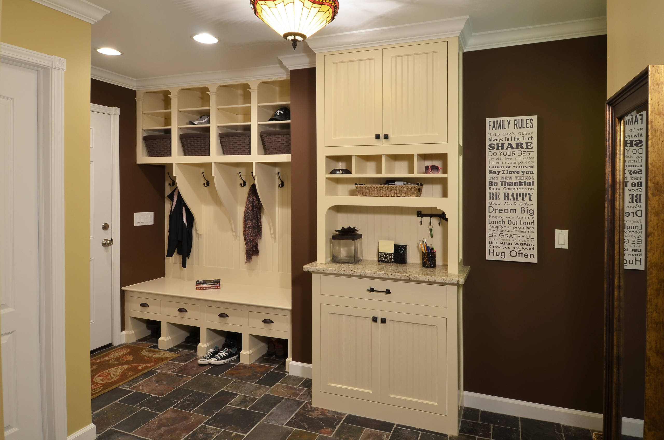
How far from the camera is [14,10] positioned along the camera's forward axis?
1.99 meters

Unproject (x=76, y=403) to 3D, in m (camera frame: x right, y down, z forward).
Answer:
(-1.42, 1.02, 2.34)

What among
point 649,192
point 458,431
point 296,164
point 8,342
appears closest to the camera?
point 649,192

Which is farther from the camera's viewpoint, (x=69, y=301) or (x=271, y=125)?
(x=271, y=125)

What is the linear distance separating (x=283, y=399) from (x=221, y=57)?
2.53 meters

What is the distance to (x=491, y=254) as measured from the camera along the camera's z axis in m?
2.73

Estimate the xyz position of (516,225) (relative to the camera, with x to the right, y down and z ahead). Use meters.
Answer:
(1.18, 0.03, 2.67)

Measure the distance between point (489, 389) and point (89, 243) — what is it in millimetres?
2630

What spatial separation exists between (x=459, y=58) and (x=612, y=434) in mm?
2138

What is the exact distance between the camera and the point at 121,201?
151 inches

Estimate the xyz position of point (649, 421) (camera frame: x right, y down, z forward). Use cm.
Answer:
(97, 62, 128)

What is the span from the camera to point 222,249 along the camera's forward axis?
13.4ft

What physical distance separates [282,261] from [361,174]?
133 centimetres

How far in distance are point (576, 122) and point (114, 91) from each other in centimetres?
365

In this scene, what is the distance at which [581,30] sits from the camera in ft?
8.19

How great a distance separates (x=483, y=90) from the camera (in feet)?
8.92

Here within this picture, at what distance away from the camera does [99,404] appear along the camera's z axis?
2822 mm

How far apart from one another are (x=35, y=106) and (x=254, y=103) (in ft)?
5.36

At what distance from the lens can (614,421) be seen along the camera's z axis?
1.75 metres

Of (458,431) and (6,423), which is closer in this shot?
(6,423)

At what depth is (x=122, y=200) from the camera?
3846 millimetres

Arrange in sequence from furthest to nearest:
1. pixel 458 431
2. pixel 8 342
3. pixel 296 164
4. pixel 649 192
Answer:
pixel 296 164 → pixel 458 431 → pixel 8 342 → pixel 649 192

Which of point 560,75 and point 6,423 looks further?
point 560,75
